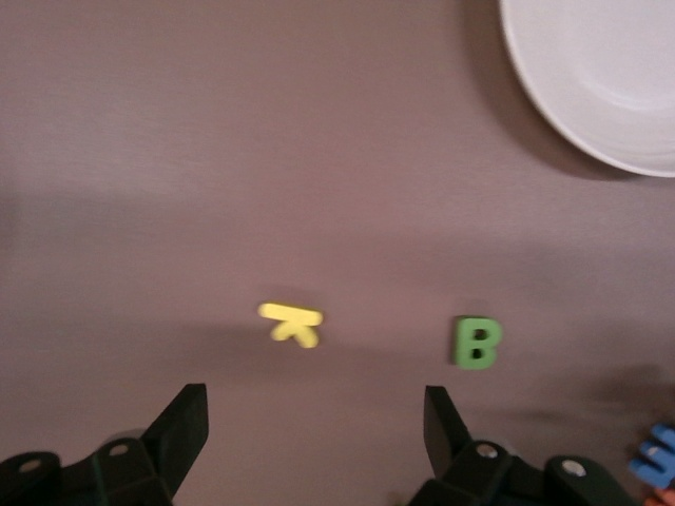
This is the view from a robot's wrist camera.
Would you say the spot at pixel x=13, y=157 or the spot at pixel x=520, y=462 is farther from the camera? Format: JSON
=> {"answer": "spot at pixel x=13, y=157"}
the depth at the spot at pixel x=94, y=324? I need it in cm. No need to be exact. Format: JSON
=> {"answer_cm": 23}
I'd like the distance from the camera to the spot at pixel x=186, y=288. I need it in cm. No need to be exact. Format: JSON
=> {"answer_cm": 24}
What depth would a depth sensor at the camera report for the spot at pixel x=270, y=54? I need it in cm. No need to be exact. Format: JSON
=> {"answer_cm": 22}
